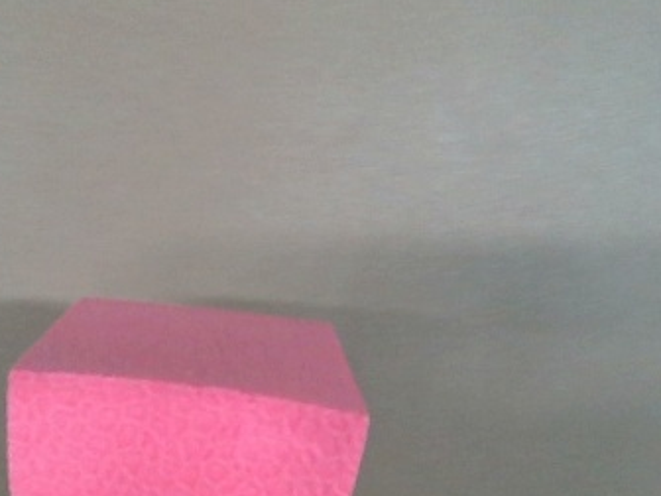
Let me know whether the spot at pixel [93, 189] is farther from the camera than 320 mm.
no

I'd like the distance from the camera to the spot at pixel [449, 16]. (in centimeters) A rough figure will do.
roughly 25 cm

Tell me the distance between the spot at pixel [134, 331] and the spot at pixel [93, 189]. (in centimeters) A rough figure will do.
roughly 8 cm

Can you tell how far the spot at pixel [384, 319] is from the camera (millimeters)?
roughly 248 mm

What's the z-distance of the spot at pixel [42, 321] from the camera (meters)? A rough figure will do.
roughly 0.22 m

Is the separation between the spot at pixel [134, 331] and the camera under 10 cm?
no

